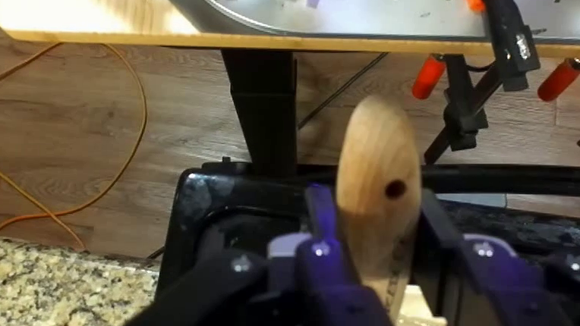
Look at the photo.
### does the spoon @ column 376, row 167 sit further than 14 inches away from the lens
no

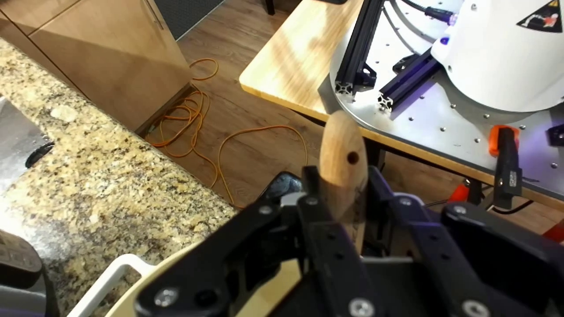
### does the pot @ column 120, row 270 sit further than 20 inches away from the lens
no

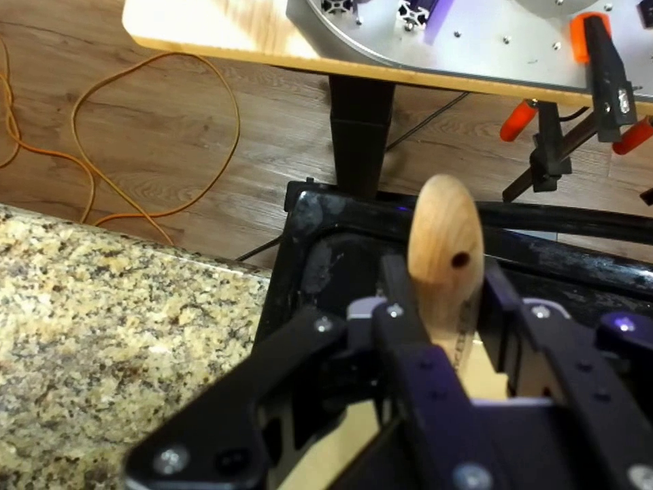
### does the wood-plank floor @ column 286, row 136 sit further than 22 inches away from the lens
yes

